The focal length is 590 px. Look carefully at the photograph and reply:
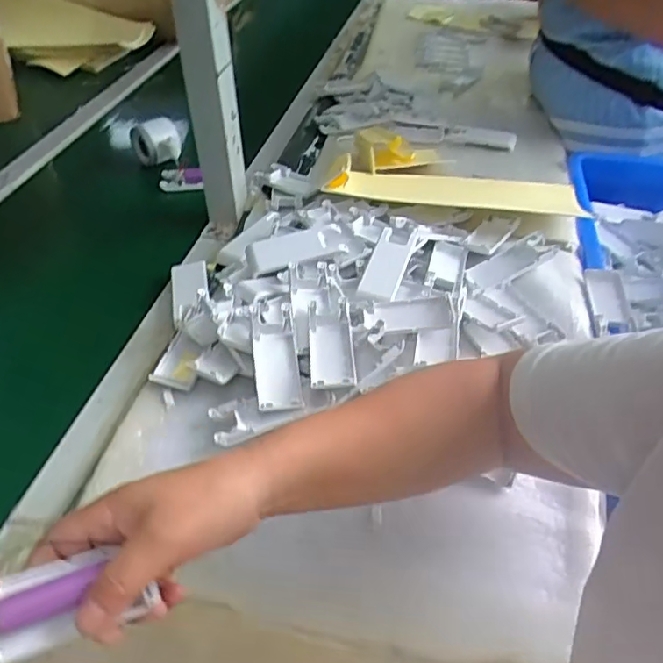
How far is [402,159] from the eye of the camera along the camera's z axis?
77.9 cm

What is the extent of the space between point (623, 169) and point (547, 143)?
0.114 meters

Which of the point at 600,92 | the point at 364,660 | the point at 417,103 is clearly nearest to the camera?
the point at 364,660

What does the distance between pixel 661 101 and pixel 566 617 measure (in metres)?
0.736

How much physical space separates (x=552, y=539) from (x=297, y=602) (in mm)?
195

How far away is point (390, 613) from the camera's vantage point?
405mm

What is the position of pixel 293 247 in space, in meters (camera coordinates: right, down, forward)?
(-0.040, -0.087, 0.609)

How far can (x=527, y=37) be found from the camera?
3.985ft

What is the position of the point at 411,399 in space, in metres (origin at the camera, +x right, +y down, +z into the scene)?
(0.051, 0.043, 0.371)

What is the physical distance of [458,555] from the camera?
1.425 feet

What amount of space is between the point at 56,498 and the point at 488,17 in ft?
4.278

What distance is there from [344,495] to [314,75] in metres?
0.926

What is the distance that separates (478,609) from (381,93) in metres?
0.797

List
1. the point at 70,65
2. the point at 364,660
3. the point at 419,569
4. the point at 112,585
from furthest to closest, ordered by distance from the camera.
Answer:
1. the point at 70,65
2. the point at 419,569
3. the point at 364,660
4. the point at 112,585

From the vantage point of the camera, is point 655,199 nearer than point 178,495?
No

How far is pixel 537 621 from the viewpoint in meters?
0.402

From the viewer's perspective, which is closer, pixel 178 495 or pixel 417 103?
pixel 178 495

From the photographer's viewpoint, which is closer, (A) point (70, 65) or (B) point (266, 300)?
(B) point (266, 300)

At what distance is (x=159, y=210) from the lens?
842 millimetres

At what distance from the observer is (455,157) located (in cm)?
83.2

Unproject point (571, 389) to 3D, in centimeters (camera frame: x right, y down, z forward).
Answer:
(13.6, 3.3, 33.3)

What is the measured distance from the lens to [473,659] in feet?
1.262

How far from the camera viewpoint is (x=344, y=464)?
0.351 meters
